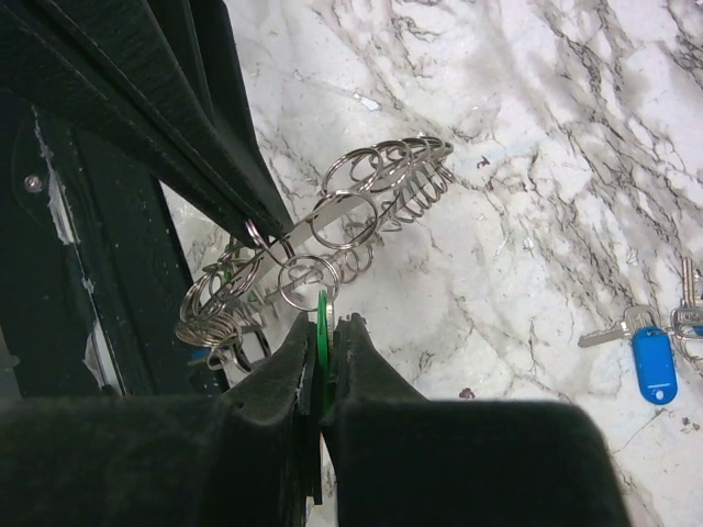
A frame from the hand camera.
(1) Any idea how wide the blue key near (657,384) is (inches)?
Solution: ~0.9 inches
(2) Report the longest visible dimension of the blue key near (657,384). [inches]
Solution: ~1.9 inches
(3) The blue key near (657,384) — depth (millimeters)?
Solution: ~267 millimeters
